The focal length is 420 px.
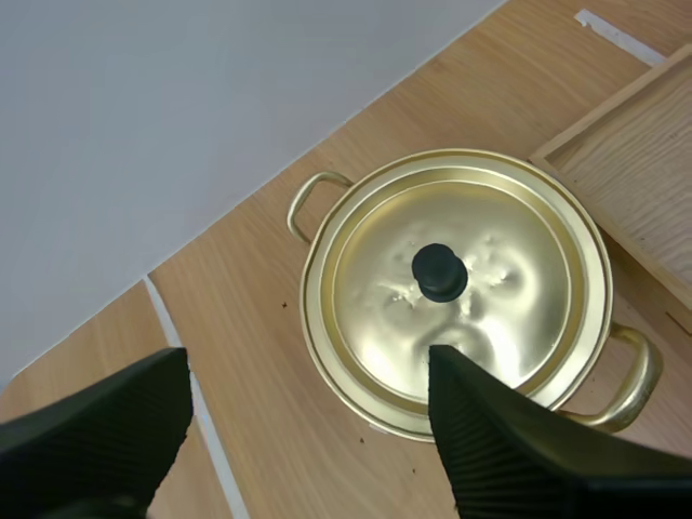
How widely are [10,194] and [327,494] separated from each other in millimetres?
295

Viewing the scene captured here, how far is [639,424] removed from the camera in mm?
246

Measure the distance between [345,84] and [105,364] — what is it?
0.336 metres

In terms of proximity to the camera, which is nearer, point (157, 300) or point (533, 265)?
point (533, 265)

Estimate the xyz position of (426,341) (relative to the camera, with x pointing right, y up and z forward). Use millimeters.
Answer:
(40, -45, 229)

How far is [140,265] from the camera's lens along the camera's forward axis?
39.5cm

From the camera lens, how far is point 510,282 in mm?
225

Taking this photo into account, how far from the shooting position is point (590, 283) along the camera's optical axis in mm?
213

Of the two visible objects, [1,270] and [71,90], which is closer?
[71,90]

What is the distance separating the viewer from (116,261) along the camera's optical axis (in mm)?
376

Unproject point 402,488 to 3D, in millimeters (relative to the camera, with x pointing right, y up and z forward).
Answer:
(32, -152, 275)

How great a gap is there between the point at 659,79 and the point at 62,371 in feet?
1.838

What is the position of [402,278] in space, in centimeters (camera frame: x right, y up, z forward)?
(2.8, -1.2, 24.4)

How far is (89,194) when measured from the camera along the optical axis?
0.309 metres

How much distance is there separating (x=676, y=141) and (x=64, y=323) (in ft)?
1.745

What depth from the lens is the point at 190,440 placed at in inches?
13.21

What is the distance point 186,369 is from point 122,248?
0.298m

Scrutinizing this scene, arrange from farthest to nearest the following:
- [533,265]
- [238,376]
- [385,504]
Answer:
1. [238,376]
2. [385,504]
3. [533,265]

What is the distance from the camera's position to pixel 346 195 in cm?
27.2

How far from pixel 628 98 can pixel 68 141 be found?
37.9 centimetres

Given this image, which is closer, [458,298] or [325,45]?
[458,298]

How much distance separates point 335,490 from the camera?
0.288 meters

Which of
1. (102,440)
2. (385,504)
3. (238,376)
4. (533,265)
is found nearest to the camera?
(102,440)
